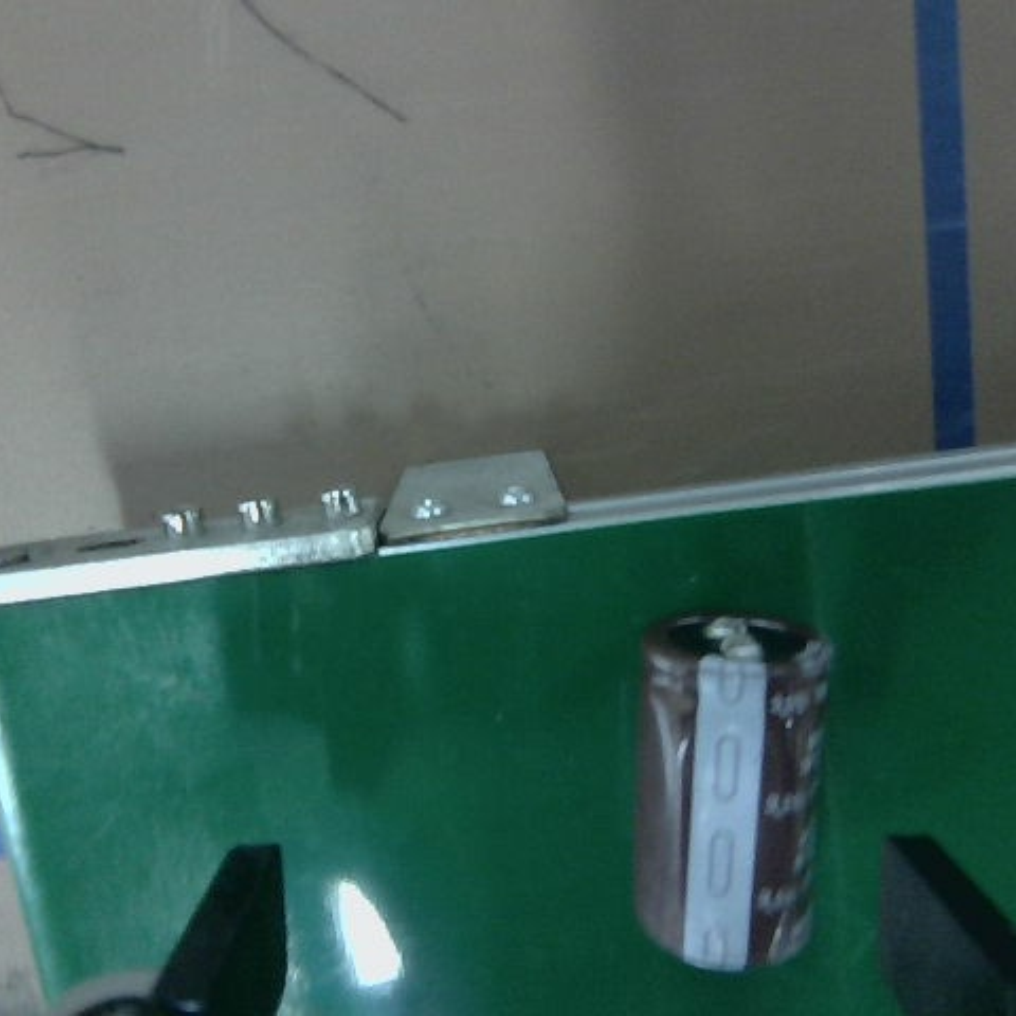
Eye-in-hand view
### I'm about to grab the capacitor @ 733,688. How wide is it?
Roughly 1.2 inches.

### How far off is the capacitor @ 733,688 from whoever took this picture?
Maybe 6.2 inches.

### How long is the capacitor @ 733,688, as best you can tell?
It's about 2.4 inches long.

